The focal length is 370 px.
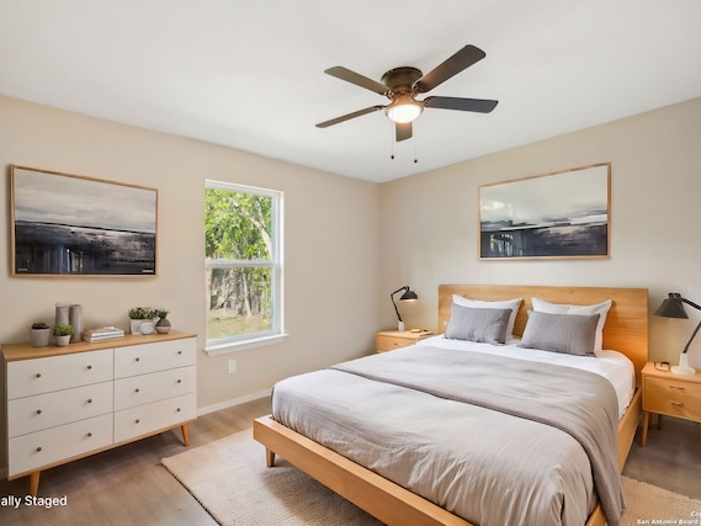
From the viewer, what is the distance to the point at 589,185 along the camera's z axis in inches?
130

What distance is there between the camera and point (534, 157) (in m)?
3.65

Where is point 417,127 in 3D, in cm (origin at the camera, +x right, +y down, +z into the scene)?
(57, -116, 317)

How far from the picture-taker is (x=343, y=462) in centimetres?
189

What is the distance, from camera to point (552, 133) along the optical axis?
338 cm

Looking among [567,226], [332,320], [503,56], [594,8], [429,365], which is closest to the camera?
[594,8]

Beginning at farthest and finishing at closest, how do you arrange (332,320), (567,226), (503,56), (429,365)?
1. (332,320)
2. (567,226)
3. (429,365)
4. (503,56)

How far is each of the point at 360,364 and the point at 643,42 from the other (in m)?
2.59

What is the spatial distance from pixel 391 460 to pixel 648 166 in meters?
3.11

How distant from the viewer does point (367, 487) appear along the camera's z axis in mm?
1716

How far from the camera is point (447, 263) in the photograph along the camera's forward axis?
14.2 ft

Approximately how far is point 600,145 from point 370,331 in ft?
10.6

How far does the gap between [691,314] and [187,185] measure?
4.23m

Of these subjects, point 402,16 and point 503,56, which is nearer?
point 402,16

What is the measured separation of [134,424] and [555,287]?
3.61 m

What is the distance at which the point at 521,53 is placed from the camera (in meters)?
2.11

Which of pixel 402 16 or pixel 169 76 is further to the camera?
pixel 169 76

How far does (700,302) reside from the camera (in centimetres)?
282

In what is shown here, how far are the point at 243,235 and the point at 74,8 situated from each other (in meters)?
2.29

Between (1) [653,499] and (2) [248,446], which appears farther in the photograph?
(2) [248,446]

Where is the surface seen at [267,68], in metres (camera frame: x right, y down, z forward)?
(-0.49, -1.16, 2.21)

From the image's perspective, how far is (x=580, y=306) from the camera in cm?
328

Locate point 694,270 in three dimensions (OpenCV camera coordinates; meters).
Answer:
(2.63, 0.06, 2.85)
